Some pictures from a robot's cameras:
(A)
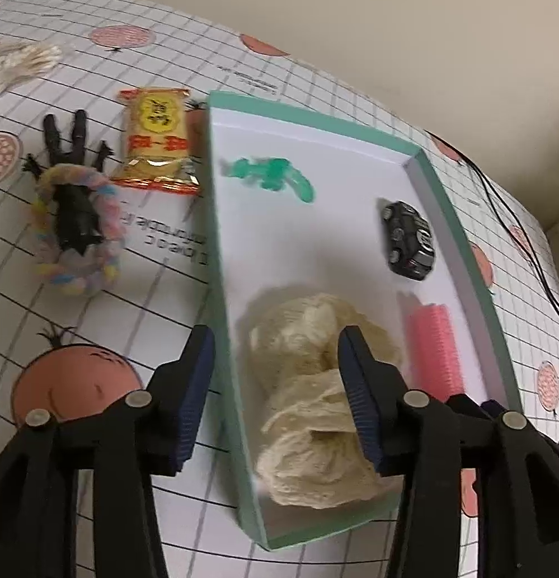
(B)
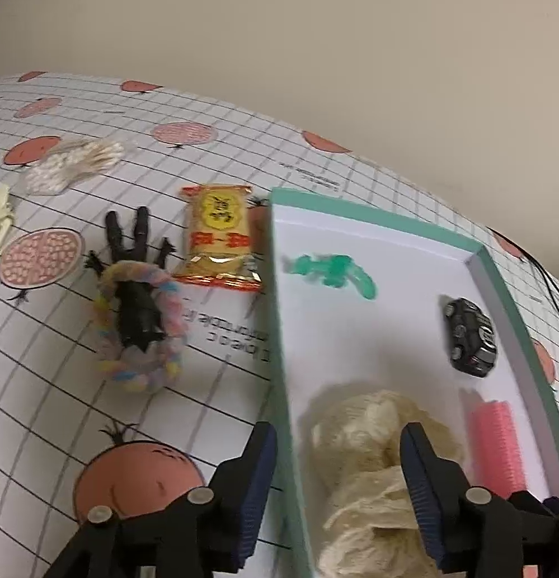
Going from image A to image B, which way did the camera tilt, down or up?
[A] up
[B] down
A
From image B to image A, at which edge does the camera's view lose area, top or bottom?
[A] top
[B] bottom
A
